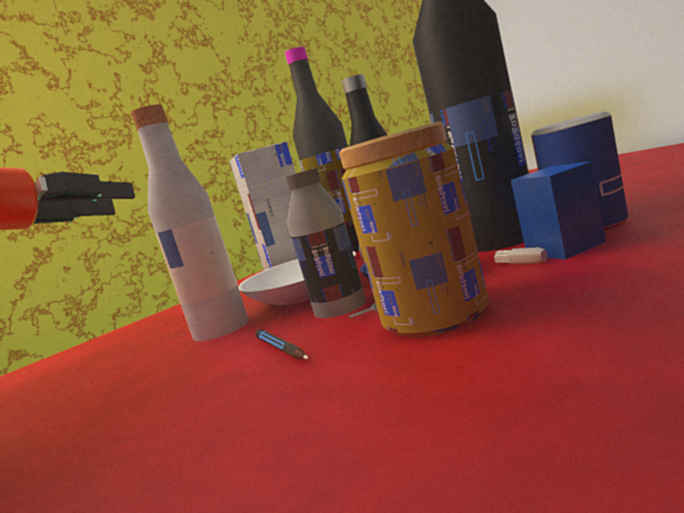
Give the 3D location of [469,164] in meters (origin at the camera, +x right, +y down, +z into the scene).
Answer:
(0.132, -0.095, 0.515)

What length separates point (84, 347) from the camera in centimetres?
61.8

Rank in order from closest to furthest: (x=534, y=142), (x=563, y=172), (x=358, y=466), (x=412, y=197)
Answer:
(x=358, y=466), (x=412, y=197), (x=563, y=172), (x=534, y=142)

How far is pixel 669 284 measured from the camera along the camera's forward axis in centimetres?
32.5

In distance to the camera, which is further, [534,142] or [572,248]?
[534,142]

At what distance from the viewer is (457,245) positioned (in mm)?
338

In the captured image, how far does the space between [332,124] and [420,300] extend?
43.3 cm

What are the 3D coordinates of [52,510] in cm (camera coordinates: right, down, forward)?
(-15.2, 13.4, 26.4)

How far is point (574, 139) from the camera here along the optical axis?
0.47m

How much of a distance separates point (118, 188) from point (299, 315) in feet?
1.08

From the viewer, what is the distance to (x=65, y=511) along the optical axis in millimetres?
258

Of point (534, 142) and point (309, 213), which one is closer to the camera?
point (309, 213)

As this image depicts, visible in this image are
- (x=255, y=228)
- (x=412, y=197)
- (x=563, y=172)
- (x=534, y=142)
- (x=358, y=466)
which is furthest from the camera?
(x=255, y=228)

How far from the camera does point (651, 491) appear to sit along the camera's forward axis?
0.553 feet

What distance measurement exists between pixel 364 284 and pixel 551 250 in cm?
19.1

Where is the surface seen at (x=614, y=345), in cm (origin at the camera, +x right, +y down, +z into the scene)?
(14.6, 4.8, 26.8)

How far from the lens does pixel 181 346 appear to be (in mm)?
501

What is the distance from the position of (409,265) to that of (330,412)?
0.11 m

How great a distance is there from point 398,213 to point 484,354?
10.4 cm

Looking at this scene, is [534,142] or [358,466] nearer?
[358,466]

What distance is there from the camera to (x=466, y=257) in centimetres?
34.3

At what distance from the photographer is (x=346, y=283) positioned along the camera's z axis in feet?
1.49

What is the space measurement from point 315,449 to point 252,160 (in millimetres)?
438
